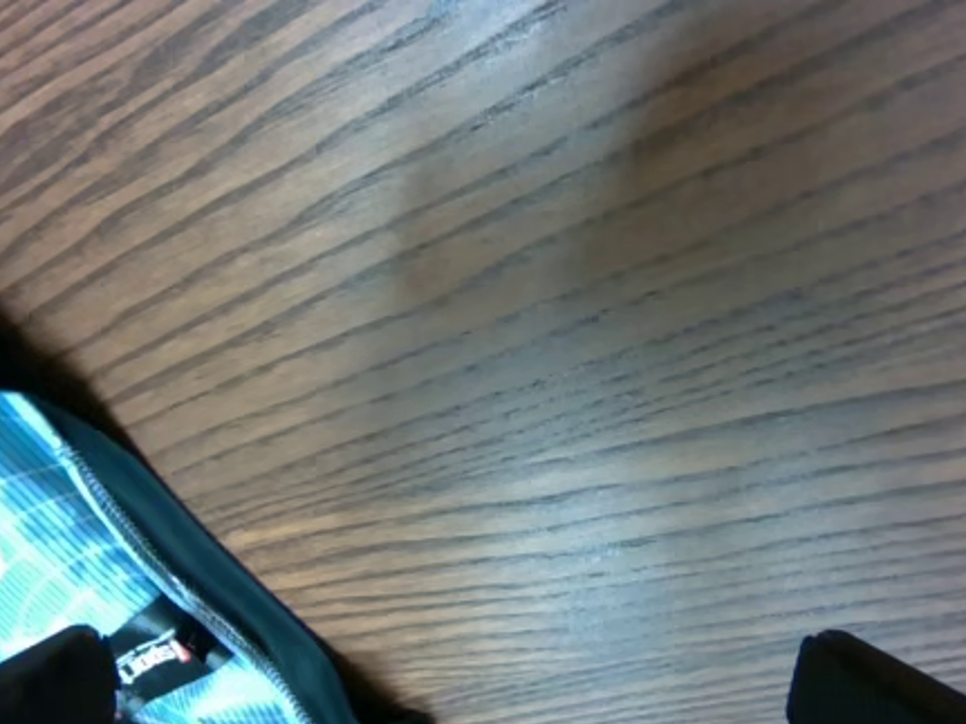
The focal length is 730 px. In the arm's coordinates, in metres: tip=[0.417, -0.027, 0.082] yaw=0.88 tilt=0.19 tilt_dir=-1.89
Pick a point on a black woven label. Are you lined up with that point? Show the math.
Black woven label: at (169, 651)
Going straight down, the gripper lands at: (520, 372)
Offset right in the picture ≈ -0.099 m
Offset up in the picture ≈ -0.095 m
Picture right, in the arm's axes = (cos(yaw), sin(yaw)) = (cos(0.88), sin(0.88)) = (0.637, 0.771)
Picture up, in the arm's axes = (-sin(yaw), cos(yaw)) = (-0.771, 0.637)
Move = offset right · picture right + offset up · picture up = -0.099 · (0.637, 0.771) + (-0.095) · (-0.771, 0.637) = (0.010, -0.137) m
Goal = tip + move = (0.417, -0.027) + (0.010, -0.137) = (0.427, -0.164) m
Length of the move = √(0.010² + (-0.137)²) = 0.137 m
Lined up (within 0.02 m)? 0.137 ≥ 0.02, so no
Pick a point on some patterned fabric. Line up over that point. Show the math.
Patterned fabric: at (48, 572)
Going straight down, the gripper lands at: (520, 372)
Offset right in the picture ≈ -0.134 m
Offset up in the picture ≈ -0.070 m
Picture right, in the arm's axes = (cos(yaw), sin(yaw)) = (cos(0.88), sin(0.88)) = (0.637, 0.771)
Picture up, in the arm's axes = (-sin(yaw), cos(yaw)) = (-0.771, 0.637)
Move = offset right · picture right + offset up · picture up = -0.134 · (0.637, 0.771) + (-0.070) · (-0.771, 0.637) = (-0.031, -0.148) m
Goal = tip + move = (0.417, -0.027) + (-0.031, -0.148) = (0.386, -0.175) m
Length of the move = √((-0.031)² + (-0.148)²) = 0.151 m
Lined up to begin with (within 0.02 m)? 0.151 ≥ 0.02, so no
